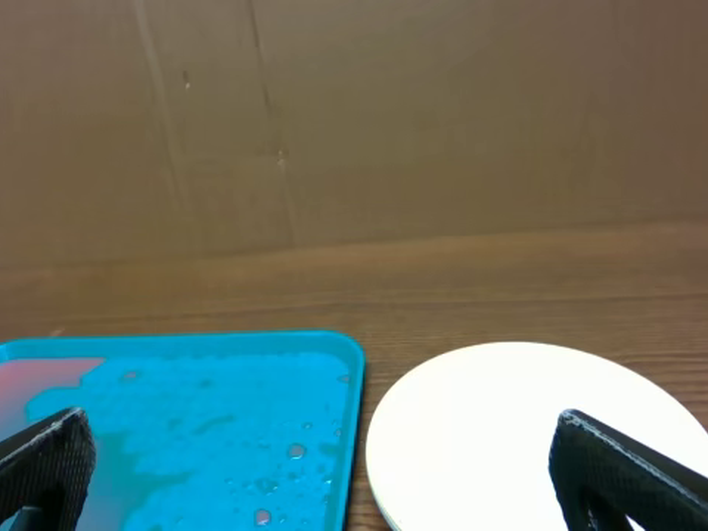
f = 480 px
The z-distance from the camera to the spot at 250,68 is 22.0 in.
distance from the spot at 250,68 to the spot at 463,294 is roughly 14.1 in
The camera sees the spot at 463,294 at a depth of 19.4 in.
Depth-wise, of the spot at 617,101 and the spot at 407,365, the nearer is the spot at 407,365.
Of the spot at 494,325 and the spot at 157,89, the more remote from the camera is the spot at 157,89.
Relative to the camera, the spot at 658,208 sits at a depth of 22.8 in.
